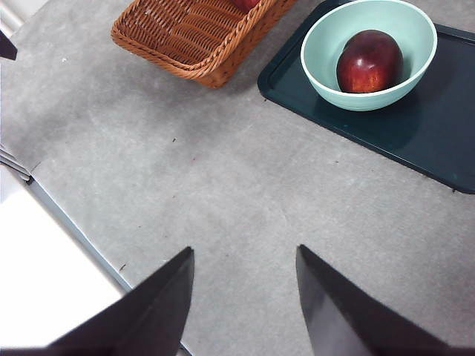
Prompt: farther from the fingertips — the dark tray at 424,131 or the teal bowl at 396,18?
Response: teal bowl

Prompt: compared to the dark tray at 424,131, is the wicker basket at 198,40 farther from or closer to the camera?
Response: farther

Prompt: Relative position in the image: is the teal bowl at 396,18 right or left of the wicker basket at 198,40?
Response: right

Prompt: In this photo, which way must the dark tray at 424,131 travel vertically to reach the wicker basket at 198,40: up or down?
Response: up

